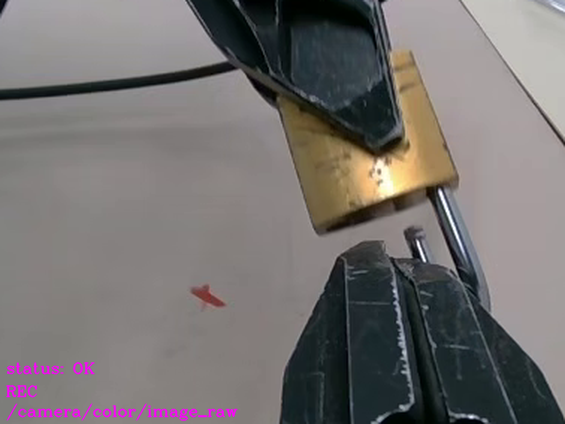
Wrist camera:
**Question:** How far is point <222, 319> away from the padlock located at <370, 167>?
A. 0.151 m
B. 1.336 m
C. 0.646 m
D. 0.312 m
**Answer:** A

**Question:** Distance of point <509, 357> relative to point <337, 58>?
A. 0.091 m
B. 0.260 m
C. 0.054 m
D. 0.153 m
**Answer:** C

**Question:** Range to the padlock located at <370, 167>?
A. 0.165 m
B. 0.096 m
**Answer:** B

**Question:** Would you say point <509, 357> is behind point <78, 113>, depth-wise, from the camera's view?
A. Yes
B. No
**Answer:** B

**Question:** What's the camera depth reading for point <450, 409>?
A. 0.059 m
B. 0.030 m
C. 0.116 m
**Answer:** A

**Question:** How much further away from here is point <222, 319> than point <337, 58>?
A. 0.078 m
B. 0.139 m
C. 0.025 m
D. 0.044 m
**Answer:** B

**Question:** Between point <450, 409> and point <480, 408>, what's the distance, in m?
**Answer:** 0.003 m

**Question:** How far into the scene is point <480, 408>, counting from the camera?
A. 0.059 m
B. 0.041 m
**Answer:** A

